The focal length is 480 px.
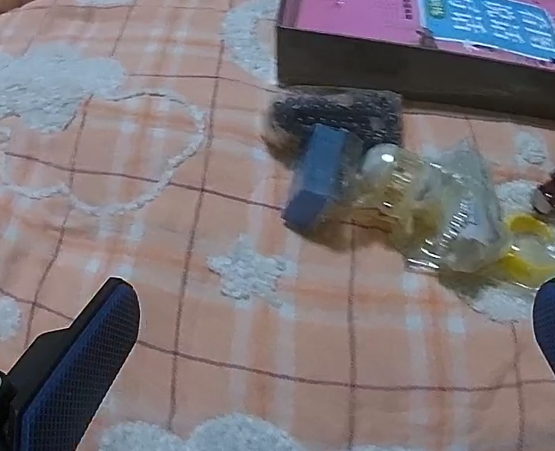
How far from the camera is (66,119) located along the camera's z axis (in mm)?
262

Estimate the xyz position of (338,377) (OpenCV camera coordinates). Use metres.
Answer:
(0.024, 0.065, 0.197)

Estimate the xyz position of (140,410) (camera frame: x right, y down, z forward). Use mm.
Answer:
(-60, 81, 192)

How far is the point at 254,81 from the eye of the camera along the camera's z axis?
28.5cm

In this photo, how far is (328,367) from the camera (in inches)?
7.85

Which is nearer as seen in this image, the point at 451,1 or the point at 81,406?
the point at 81,406

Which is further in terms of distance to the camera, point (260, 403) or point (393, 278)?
point (393, 278)

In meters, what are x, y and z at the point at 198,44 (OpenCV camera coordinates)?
(-0.056, -0.120, 0.304)

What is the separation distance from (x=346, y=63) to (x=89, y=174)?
15.8cm

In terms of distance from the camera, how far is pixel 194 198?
0.780 feet

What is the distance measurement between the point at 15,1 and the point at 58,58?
0.353 feet

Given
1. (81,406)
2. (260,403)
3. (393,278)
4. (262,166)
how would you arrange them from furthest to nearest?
(262,166), (393,278), (260,403), (81,406)

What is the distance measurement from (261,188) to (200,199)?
0.031 m

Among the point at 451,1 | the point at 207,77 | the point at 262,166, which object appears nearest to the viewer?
the point at 262,166

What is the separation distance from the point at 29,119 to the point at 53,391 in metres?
0.237

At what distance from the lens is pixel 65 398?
0.267 feet

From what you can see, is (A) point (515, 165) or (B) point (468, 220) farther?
(A) point (515, 165)

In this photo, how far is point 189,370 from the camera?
7.85 inches

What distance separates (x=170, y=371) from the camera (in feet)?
0.653

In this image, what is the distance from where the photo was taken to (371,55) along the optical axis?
10.01 inches

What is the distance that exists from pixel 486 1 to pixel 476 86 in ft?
0.460

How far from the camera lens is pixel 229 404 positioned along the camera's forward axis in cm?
19.3
